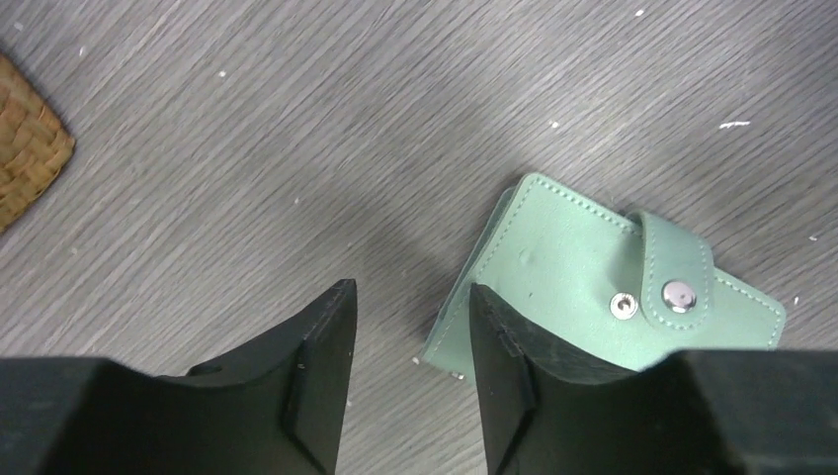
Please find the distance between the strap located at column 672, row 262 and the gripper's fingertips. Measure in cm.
The straight-line distance between the gripper tips and the strap located at column 672, row 262 is 8.5 centimeters.
